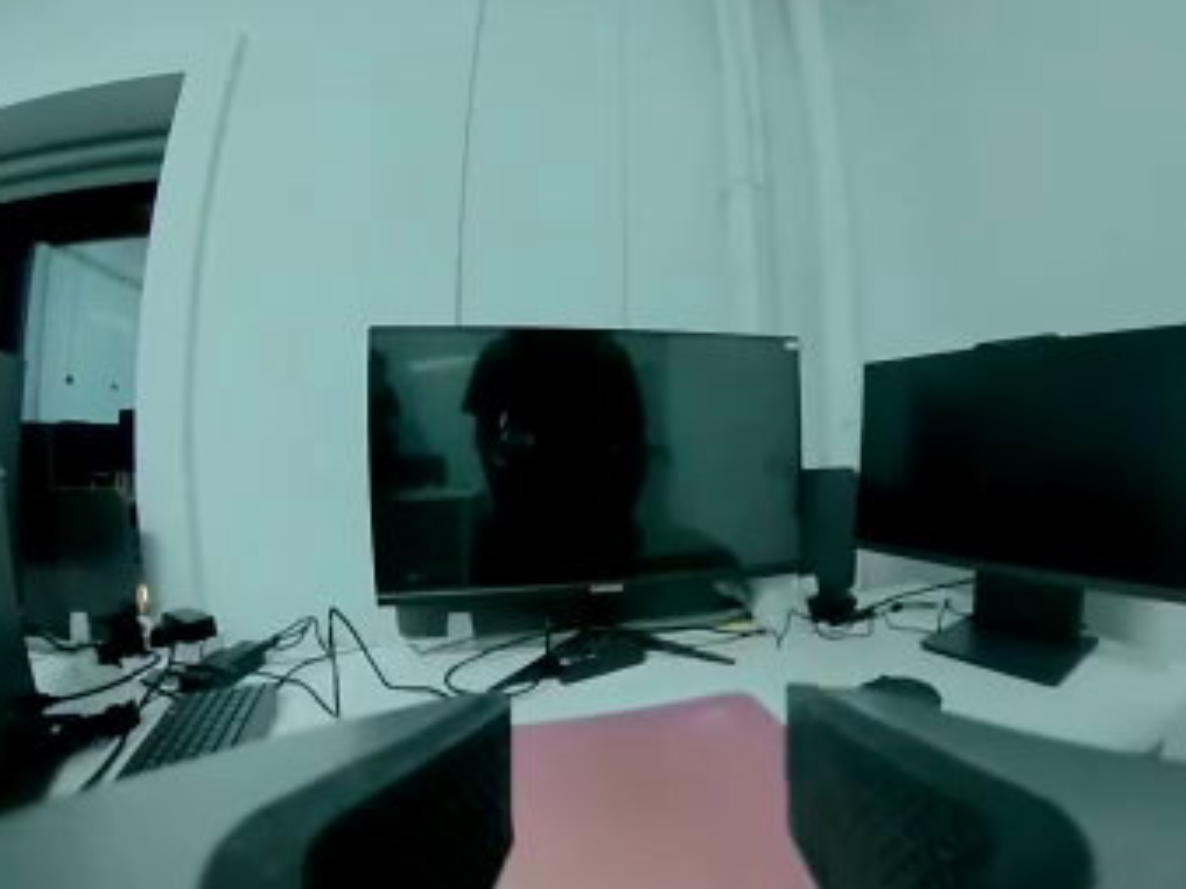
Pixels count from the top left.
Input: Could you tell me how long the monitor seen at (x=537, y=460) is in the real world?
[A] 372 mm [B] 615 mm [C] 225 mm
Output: B
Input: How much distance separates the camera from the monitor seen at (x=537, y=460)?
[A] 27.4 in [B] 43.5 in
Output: A
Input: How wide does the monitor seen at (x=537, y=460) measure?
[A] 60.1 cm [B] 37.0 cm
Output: B
